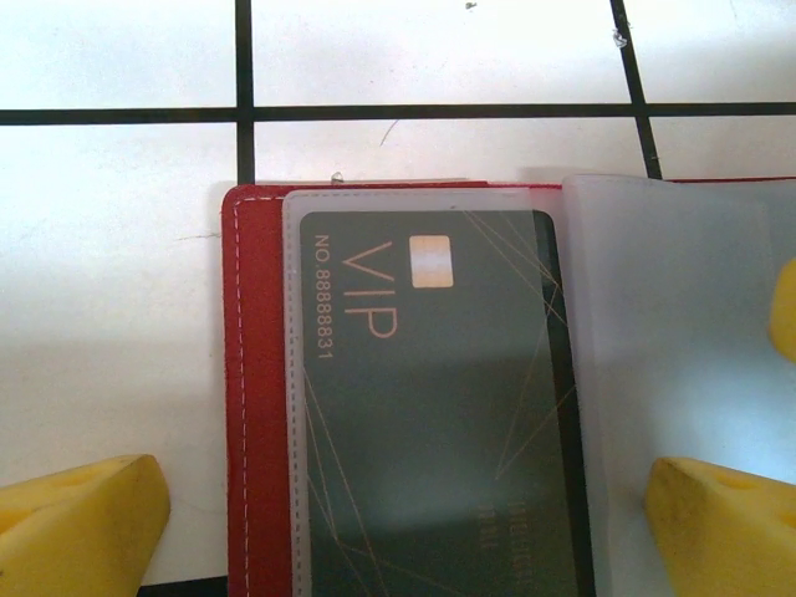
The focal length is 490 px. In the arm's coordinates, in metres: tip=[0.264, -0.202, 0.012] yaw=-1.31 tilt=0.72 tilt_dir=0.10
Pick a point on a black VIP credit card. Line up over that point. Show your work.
Black VIP credit card: at (434, 412)
Going straight down, the gripper lands at: (403, 480)
Error right in the picture ≈ 0.007 m
Error up in the picture ≈ 0.013 m
Picture right, in the arm's axes = (cos(yaw), sin(yaw)) = (cos(-1.31), sin(-1.31)) = (0.258, -0.966)
Picture up, in the arm's axes = (-sin(yaw), cos(yaw)) = (0.966, 0.258)
Move = error right × picture right + error up × picture up = 0.007 × (0.258, -0.966) + 0.013 × (0.966, 0.258) = (0.014, -0.003) m
Target = tip + move = (0.264, -0.202) + (0.014, -0.003) = (0.278, -0.205) m
Distance to move = √(0.014² + (-0.003)²) = 0.014 m
Lined up already (within 0.02 m)? 0.014 < 0.02, so yes
